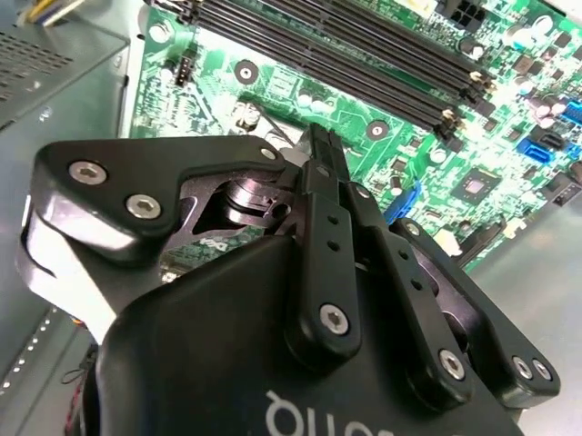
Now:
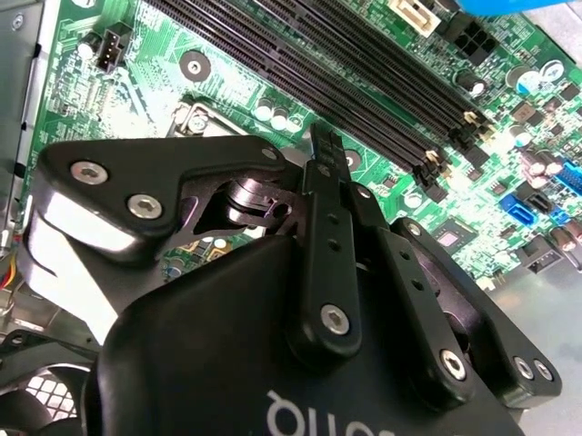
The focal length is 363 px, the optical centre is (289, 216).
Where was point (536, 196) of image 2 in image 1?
[547, 136]
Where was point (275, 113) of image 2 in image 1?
[313, 100]
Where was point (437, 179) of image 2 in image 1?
[455, 133]
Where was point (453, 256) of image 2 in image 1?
[482, 203]
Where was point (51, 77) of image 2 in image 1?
[139, 99]
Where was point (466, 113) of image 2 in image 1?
[471, 74]
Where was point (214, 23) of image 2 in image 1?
[258, 36]
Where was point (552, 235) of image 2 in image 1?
[572, 170]
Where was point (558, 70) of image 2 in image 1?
[548, 23]
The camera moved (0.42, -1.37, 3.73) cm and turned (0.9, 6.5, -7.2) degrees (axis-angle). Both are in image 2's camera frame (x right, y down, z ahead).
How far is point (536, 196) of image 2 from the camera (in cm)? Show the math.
In image 1: (547, 136)
Lens distortion: small
Without the rotation = (547, 136) rotated by (-0.9, -6.5, 7.2) degrees = (496, 175)
Disparity in x = 496 - 536 = -40 px
Pixels from centre = 496 - 289 = 207 px
Depth = (focal length · move right - pixels from centre · move ahead) / disparity = (363 · 0.42 - 207 · 3.73) / (-40) = (152.46 - 772.11) / (-40) = -619.65 / (-40) = 15.5 cm
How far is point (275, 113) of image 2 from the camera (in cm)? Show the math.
In image 1: (313, 100)
Lens distortion: small
Without the rotation = (313, 100) rotated by (-0.9, -6.5, 7.2) degrees = (286, 108)
Disparity in x = 286 - 275 = 11 px
Pixels from centre = 286 - 289 = -3 px
Depth = (focal length · move right - pixels from centre · move ahead) / disparity = (363 · 0.42 - (-3) · 3.73) / 11 = (152.46 - (-11.19)) / 11 = 163.65 / 11 = 14.9 cm
